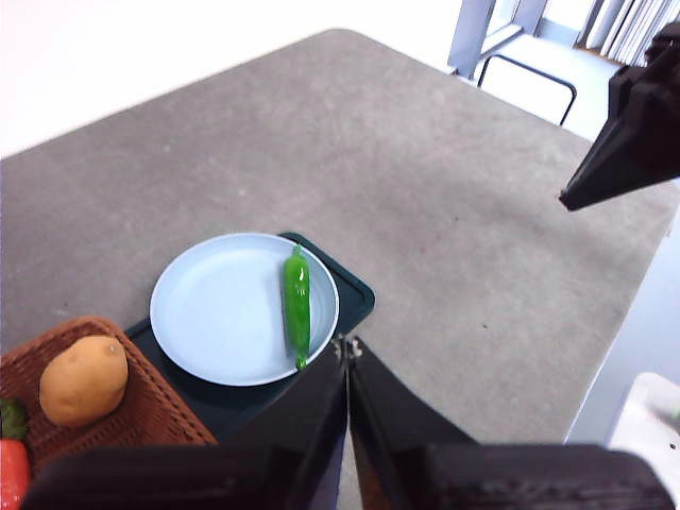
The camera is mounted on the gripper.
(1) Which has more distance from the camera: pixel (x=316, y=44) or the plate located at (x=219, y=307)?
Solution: pixel (x=316, y=44)
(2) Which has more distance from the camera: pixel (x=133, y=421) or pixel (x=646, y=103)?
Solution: pixel (x=133, y=421)
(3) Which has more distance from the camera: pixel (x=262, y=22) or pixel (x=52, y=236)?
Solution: pixel (x=262, y=22)
